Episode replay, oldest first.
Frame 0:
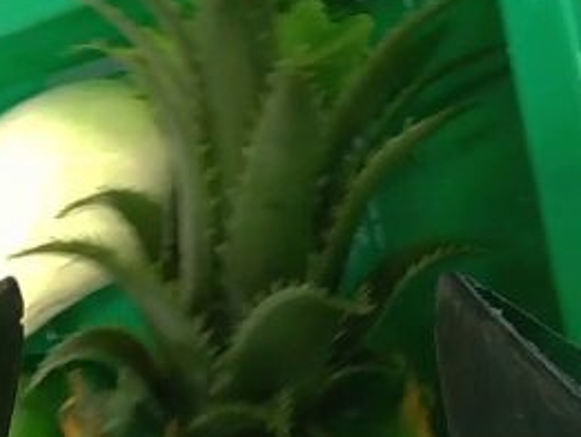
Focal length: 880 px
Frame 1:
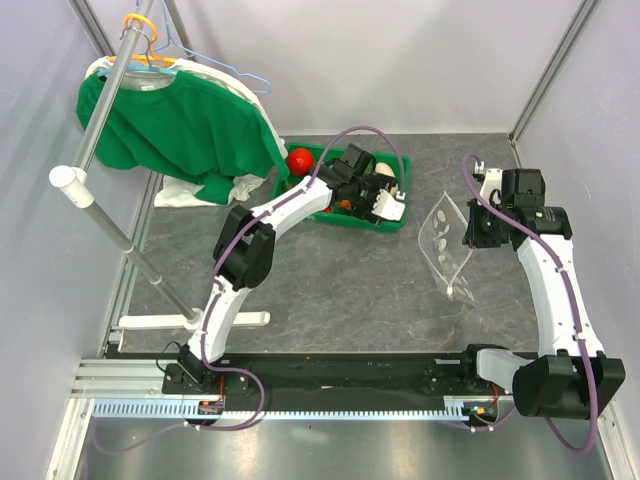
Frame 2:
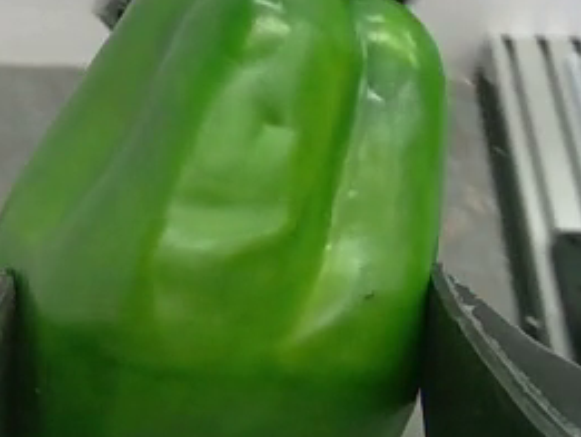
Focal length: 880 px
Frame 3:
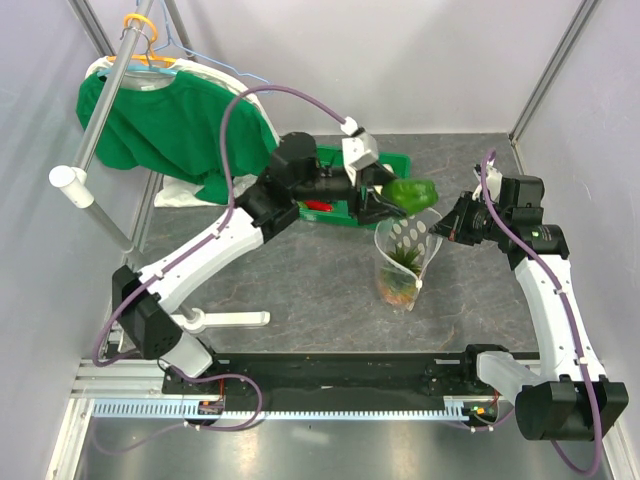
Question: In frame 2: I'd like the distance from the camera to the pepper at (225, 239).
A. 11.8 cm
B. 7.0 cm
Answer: A.

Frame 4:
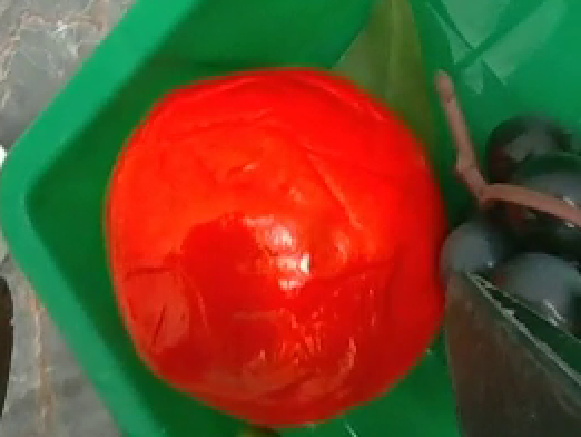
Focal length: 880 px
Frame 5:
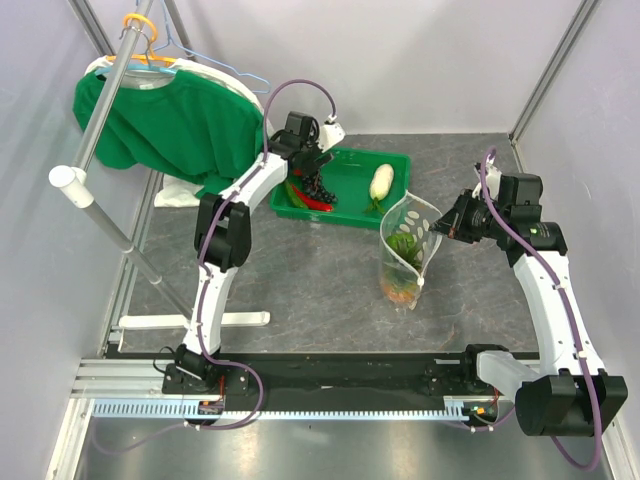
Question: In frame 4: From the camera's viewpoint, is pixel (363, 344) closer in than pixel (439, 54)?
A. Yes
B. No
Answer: A.

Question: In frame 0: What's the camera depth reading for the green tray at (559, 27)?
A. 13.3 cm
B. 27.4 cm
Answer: A.

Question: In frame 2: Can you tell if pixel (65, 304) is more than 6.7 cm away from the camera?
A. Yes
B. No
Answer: A.

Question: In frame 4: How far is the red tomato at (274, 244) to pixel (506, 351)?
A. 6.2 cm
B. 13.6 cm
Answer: A.

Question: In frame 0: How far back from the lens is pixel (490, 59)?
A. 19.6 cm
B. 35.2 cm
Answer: A.

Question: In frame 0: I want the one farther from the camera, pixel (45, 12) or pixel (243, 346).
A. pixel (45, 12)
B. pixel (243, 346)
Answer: A.

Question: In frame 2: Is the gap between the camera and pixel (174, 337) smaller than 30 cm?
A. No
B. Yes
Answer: B.

